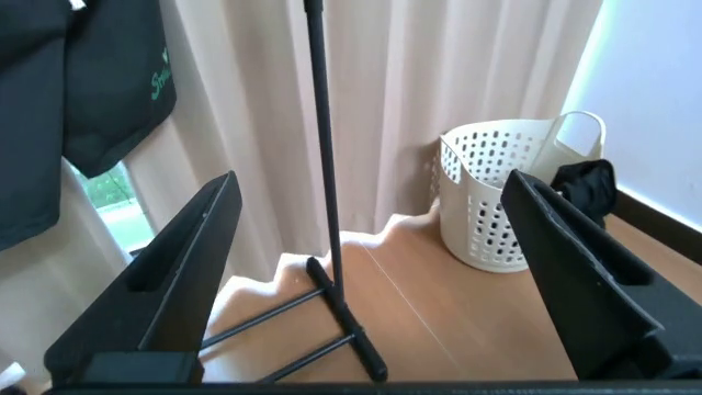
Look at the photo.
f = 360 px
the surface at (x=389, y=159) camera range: 102 centimeters.
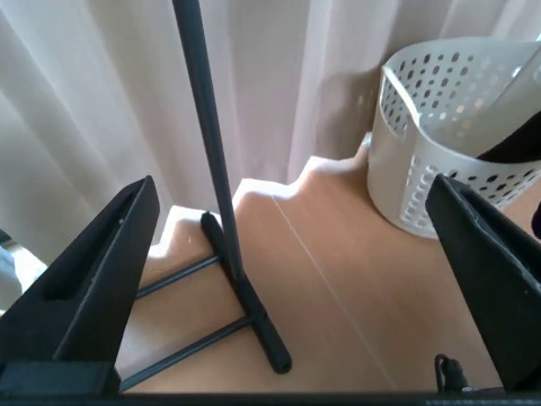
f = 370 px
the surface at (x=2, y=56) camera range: 45 centimeters.
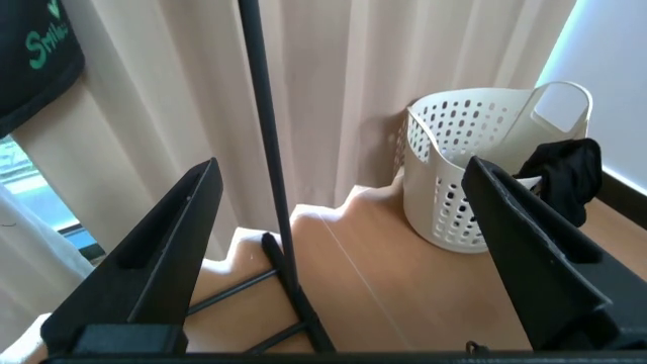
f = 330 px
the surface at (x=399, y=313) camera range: 80 centimeters.
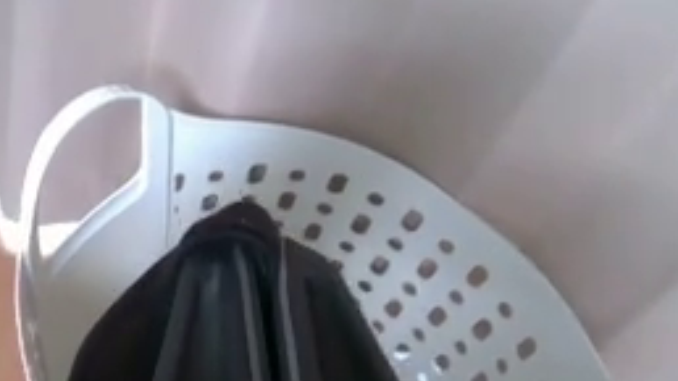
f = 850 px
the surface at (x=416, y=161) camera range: 70 centimeters.
